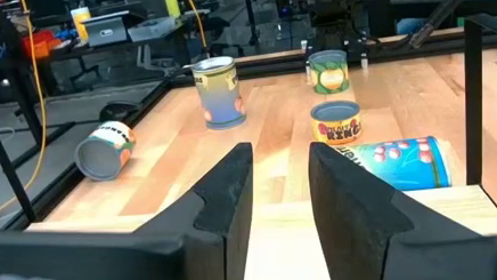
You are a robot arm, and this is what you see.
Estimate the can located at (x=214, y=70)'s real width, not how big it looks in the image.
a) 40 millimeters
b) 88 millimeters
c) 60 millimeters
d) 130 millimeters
c) 60 millimeters

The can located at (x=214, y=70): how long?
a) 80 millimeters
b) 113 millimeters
b) 113 millimeters

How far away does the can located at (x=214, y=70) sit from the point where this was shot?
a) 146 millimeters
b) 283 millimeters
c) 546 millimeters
c) 546 millimeters

